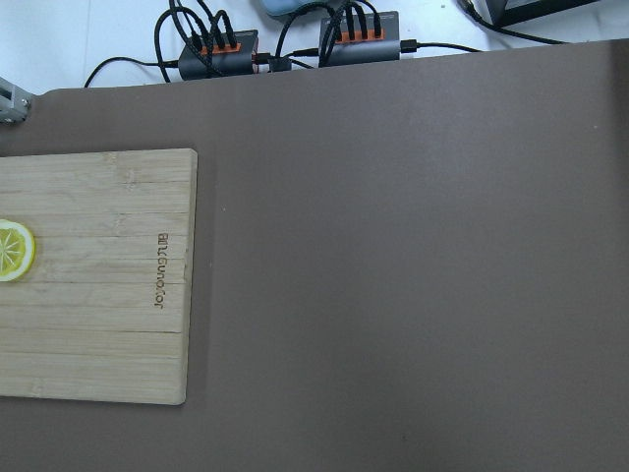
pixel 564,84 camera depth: 0.405 meters
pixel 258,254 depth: 0.427 meters
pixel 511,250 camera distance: 0.392 meters
